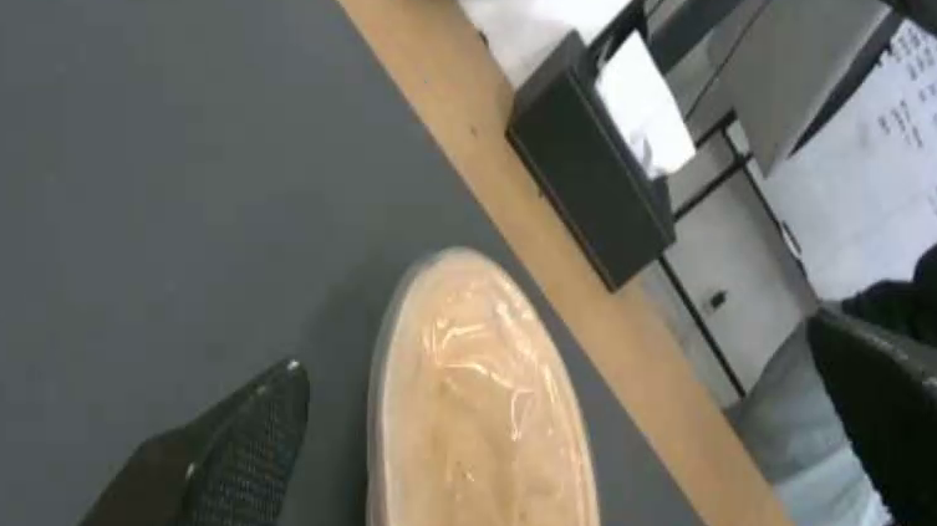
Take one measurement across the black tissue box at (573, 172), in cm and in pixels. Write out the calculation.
Physical span ≈ 9.6 cm
Endpoints: (543, 191), (624, 143)
Span in the image = sqrt((624 - 543)^2 + (191 - 143)^2) = 94 px
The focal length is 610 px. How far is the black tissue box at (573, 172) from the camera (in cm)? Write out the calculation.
Depth = focal length * physical span / span in the image = 610 * 9.6 / 94 = 62.3 cm
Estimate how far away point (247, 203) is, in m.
0.323
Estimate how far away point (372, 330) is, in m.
0.361
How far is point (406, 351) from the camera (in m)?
0.279
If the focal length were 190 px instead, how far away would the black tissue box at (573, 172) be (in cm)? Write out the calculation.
Depth = focal length * physical span / span in the image = 190 * 9.6 / 94 = 19.4 cm
